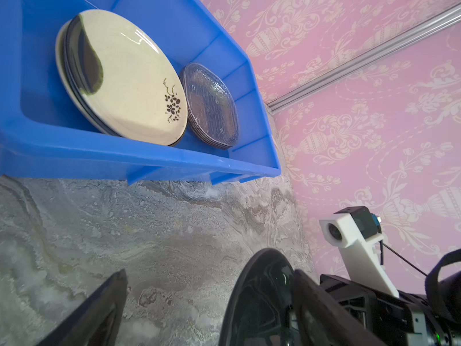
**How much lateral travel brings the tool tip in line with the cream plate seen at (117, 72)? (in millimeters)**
107 left

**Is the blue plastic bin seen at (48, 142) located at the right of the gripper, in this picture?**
No

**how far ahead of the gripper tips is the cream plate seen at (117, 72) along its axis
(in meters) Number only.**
0.189

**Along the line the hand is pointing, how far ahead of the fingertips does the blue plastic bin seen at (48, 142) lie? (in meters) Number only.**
0.023

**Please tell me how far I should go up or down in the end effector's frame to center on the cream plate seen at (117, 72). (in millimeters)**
81 up

